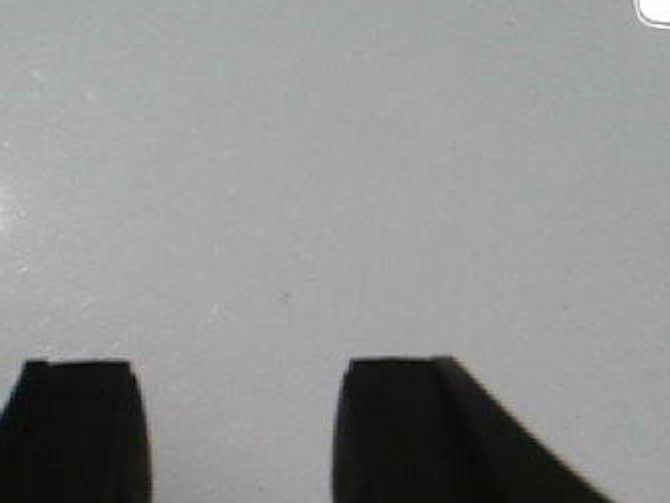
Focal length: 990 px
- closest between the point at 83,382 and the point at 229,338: point at 83,382
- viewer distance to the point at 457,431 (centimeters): 10
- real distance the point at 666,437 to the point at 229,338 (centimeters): 16
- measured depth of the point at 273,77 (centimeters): 44
